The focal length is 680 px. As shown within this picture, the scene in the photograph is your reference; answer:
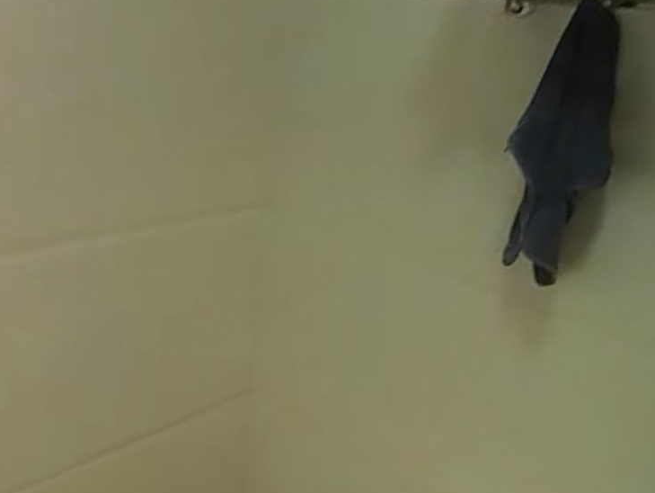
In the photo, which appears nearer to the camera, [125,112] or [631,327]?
[631,327]

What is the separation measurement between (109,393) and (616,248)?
0.60 meters

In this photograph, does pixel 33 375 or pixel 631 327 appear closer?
pixel 631 327

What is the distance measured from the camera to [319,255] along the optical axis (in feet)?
2.82

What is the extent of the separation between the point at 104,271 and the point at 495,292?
1.358ft

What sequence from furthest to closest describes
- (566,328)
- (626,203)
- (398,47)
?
(398,47), (566,328), (626,203)

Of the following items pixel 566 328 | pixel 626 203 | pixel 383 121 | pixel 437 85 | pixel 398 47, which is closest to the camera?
pixel 626 203

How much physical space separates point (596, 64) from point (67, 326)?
59.1 cm

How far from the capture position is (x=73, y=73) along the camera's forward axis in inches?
33.00

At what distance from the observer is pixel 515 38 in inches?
29.36

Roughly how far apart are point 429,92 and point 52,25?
461 mm

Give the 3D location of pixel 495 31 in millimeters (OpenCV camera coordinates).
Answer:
(177, -227, 726)

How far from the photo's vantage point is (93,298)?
0.74 m

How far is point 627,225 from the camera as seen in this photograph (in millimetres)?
653

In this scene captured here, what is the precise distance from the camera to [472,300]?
0.74 meters

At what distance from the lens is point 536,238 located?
2.105ft

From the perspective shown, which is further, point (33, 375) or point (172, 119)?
point (172, 119)

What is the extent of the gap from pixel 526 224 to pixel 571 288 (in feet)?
0.33

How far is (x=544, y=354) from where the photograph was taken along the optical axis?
2.454 ft

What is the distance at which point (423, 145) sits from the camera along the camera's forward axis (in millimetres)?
1010

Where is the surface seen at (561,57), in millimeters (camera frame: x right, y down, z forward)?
(198, -161, 586)

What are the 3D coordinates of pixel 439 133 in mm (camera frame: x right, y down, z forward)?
(161, -163, 987)

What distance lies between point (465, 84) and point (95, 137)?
49.4cm
